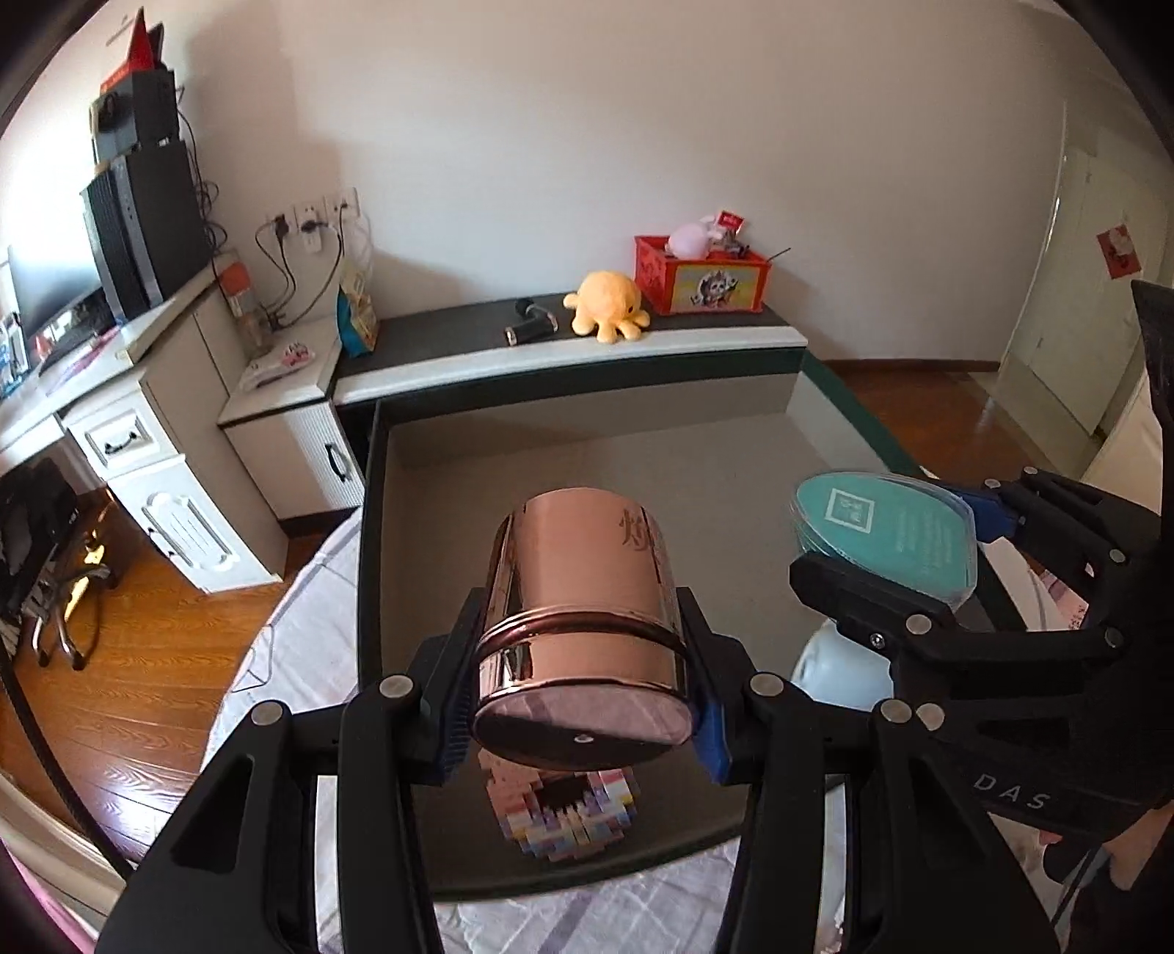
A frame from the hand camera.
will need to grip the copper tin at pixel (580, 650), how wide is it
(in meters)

0.040 meters

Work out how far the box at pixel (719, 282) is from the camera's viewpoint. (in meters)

1.062 meters

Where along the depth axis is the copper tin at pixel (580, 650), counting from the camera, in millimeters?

74 millimeters

